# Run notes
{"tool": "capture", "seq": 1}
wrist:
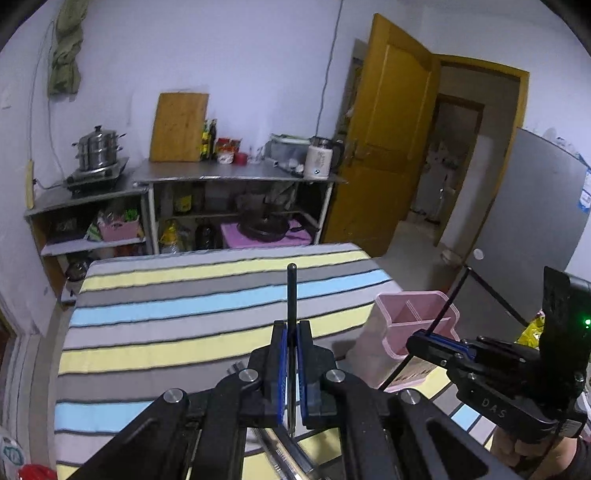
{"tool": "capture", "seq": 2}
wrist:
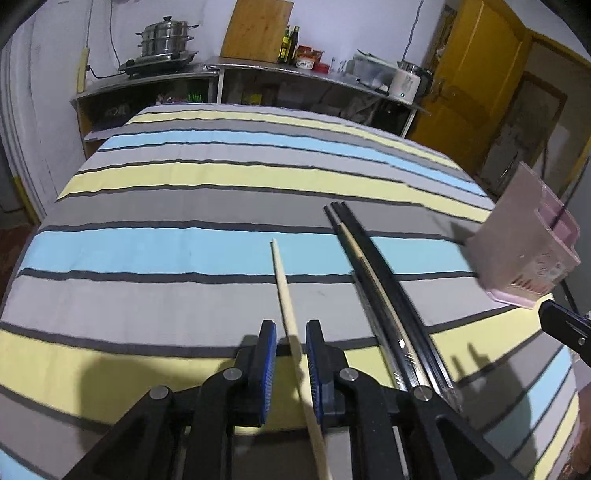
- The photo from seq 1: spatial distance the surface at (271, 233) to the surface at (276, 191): 1 ft
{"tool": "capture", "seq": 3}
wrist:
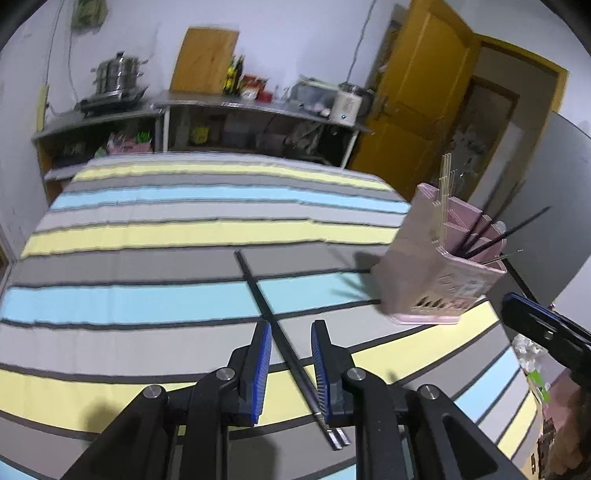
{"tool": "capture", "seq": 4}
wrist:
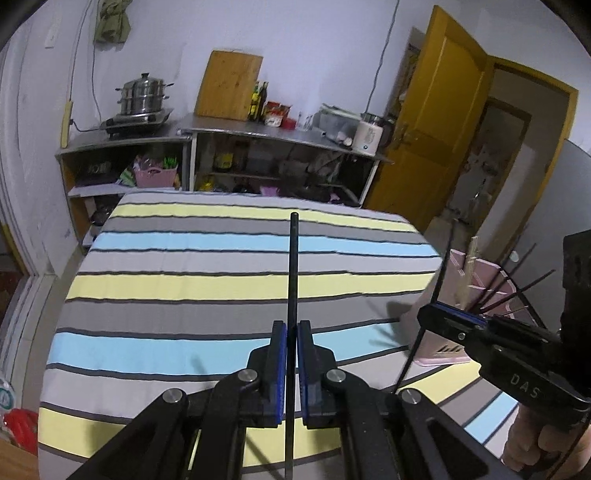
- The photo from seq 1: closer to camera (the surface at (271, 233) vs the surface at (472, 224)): the surface at (271, 233)
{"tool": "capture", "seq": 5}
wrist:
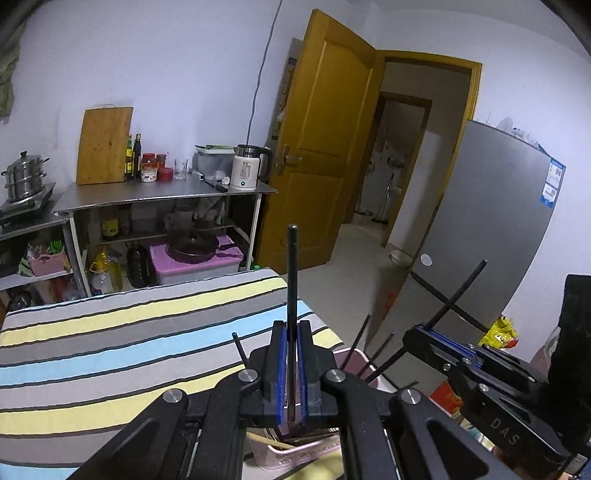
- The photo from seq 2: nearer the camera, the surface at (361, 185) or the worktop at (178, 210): the worktop at (178, 210)
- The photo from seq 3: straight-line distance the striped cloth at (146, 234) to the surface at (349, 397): 1 ft
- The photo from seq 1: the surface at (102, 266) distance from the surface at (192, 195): 3 ft
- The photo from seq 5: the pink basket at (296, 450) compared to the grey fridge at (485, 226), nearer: the pink basket
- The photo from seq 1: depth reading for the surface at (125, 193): 3 ft
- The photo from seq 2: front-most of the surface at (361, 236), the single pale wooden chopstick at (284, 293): the single pale wooden chopstick at (284, 293)
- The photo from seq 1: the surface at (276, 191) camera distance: 5 ft
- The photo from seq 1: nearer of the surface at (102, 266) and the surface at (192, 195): the surface at (102, 266)
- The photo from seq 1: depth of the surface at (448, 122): 9 ft
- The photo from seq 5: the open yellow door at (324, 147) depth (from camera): 5 ft
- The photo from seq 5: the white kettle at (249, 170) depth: 4 ft
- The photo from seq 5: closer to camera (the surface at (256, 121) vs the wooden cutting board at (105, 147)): the wooden cutting board at (105, 147)
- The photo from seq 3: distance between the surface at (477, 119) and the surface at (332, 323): 13 ft
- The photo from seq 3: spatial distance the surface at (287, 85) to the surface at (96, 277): 5 ft
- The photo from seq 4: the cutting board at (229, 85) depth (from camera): 4 ft
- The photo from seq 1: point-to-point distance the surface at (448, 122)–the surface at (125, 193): 12 ft
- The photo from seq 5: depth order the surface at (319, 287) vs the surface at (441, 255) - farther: the surface at (319, 287)
